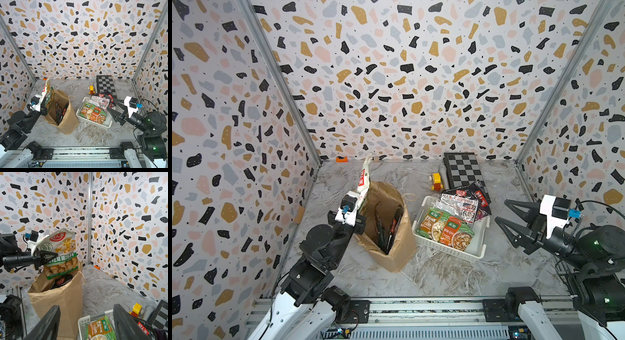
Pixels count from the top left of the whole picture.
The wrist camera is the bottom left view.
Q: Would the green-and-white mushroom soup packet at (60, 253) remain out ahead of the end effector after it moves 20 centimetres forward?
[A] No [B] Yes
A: B
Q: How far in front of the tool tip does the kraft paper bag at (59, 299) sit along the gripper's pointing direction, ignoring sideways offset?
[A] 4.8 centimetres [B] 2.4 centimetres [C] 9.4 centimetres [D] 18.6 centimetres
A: D
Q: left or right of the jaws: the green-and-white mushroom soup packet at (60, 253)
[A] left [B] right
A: A
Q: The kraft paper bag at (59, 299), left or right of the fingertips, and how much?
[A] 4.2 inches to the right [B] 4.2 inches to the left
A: B
